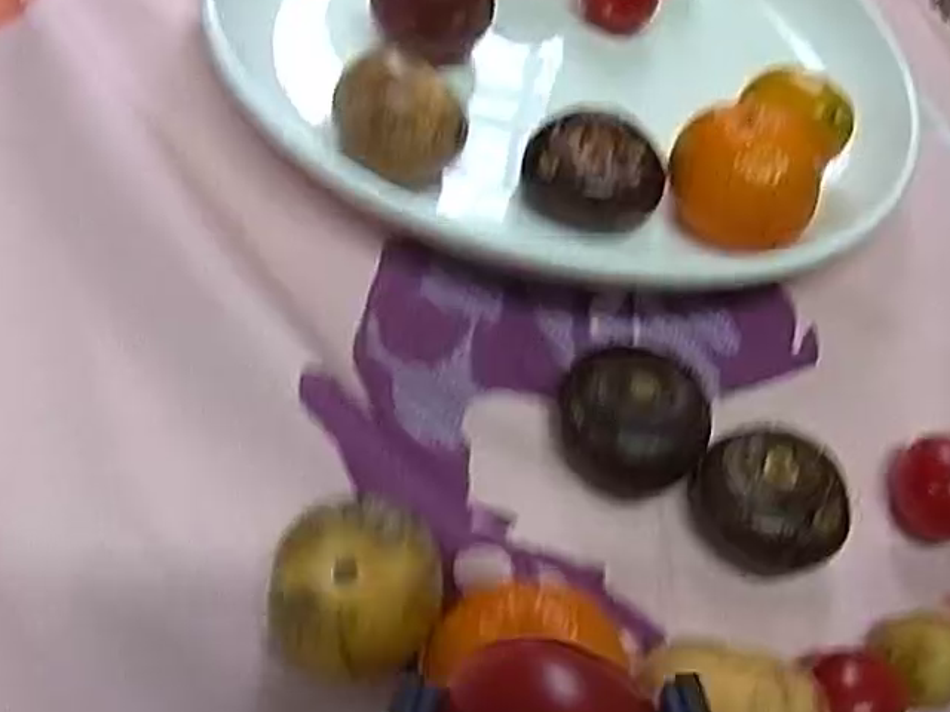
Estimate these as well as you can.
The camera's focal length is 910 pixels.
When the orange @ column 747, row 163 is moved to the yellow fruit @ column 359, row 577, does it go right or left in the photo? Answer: left
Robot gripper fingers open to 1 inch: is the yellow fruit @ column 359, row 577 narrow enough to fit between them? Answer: no
